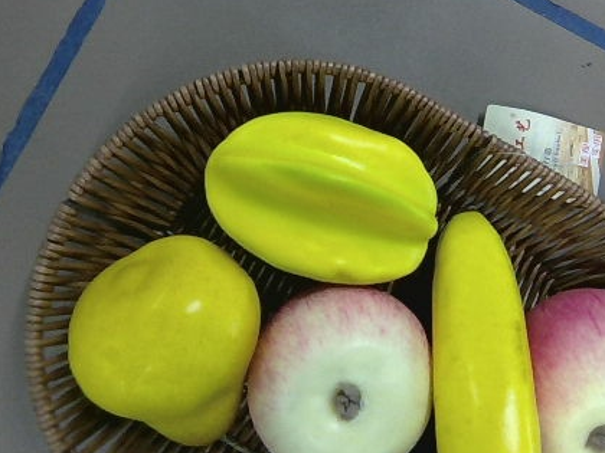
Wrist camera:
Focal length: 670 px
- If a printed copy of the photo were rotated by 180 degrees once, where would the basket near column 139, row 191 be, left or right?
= right
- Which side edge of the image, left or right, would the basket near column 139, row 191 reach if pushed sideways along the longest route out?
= right
